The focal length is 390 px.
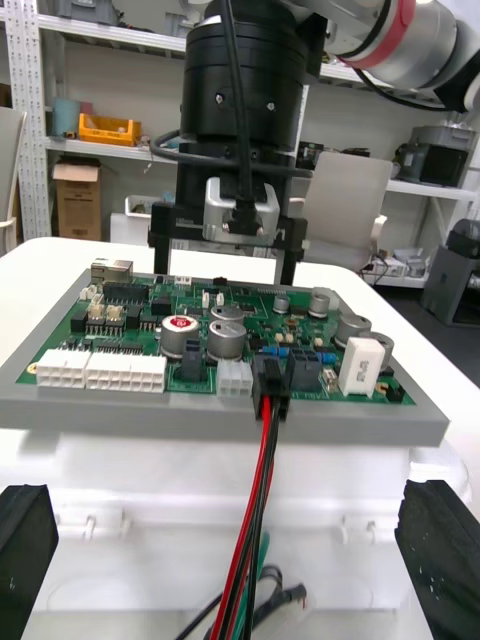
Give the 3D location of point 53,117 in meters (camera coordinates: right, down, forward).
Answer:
(-1.144, -1.259, 2.427)

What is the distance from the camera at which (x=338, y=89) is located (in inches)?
109.51

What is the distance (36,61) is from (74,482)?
2.671 meters

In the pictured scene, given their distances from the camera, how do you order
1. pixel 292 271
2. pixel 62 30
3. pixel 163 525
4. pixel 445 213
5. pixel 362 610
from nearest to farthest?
pixel 163 525
pixel 362 610
pixel 292 271
pixel 62 30
pixel 445 213

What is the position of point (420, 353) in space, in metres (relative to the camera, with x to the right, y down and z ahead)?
(0.271, 0.052, 0.576)

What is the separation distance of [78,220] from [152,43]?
44.26 inches

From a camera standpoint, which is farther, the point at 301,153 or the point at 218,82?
the point at 301,153

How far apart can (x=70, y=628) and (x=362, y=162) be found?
2483mm

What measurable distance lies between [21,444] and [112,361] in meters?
0.056

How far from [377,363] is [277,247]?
132 mm

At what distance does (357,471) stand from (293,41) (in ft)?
0.836

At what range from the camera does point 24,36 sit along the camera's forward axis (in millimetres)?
2082

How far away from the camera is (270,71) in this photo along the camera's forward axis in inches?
9.41

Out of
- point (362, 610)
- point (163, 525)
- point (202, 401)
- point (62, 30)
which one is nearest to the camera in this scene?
point (202, 401)

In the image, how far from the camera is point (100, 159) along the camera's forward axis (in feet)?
8.659

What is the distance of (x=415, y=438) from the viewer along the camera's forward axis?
0.557 ft

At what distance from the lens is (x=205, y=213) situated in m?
0.209

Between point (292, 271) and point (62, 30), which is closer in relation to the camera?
point (292, 271)

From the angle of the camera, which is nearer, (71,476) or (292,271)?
(71,476)

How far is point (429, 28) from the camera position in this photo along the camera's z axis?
32.2 centimetres

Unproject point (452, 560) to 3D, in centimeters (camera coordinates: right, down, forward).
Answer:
(4.4, 4.9, 7.9)

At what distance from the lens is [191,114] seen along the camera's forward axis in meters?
0.254

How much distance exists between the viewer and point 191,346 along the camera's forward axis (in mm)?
176
